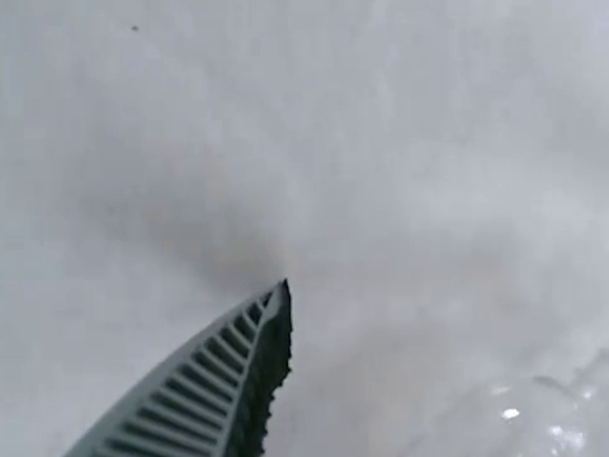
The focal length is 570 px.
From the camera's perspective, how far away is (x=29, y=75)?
11.5cm

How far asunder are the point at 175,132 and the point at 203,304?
0.039m

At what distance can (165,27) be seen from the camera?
4.50 inches

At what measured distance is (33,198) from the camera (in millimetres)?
122

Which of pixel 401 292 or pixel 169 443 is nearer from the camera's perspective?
pixel 169 443

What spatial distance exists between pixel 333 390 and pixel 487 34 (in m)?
0.089

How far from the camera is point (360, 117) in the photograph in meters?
0.123

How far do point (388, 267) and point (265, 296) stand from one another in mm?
32

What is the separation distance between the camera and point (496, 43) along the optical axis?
0.121 metres

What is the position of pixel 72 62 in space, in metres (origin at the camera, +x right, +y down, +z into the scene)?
(-0.046, -0.033, 0.115)

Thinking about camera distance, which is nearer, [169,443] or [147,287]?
[169,443]

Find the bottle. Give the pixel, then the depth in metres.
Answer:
(533, 441), 0.148 metres

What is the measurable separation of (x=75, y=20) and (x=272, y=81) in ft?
0.130

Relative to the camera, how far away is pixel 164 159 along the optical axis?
12.2cm

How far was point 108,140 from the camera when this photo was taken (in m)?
0.120

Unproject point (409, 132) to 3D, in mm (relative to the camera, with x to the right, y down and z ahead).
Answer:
(23, -21, 125)

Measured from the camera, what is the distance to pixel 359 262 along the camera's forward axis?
13.2cm
